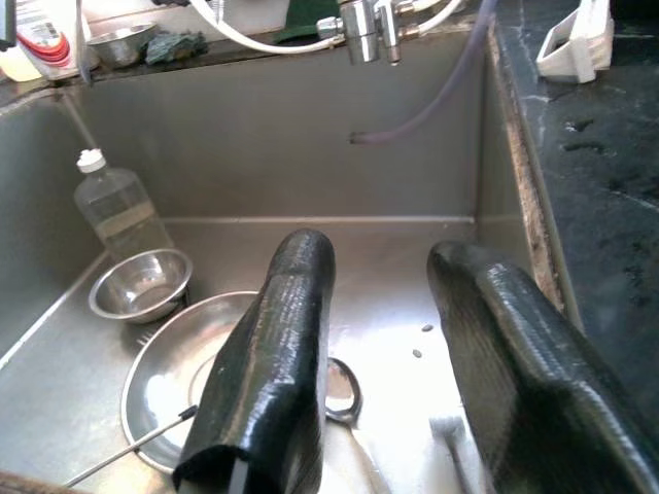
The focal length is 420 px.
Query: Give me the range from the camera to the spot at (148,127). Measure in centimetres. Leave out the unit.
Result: 49.7
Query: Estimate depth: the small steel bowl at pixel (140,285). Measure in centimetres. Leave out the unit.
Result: 47.8
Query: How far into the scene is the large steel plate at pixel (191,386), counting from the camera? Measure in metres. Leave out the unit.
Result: 0.375
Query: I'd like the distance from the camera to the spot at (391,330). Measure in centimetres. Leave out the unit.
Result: 37.8
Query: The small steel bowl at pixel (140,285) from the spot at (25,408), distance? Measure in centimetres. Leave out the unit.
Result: 15.7
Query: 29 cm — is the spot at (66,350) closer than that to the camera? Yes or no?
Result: no
